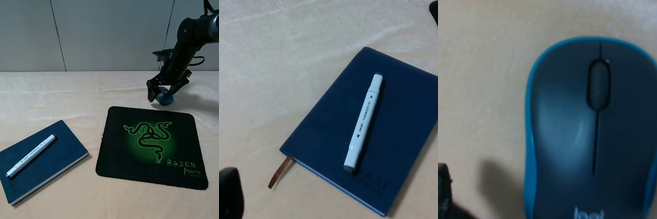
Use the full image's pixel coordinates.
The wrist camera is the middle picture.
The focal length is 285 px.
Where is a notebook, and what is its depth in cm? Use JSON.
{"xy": [403, 122], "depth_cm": 37.5}
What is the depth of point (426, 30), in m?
0.475
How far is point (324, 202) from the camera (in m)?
0.332
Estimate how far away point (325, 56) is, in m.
0.448
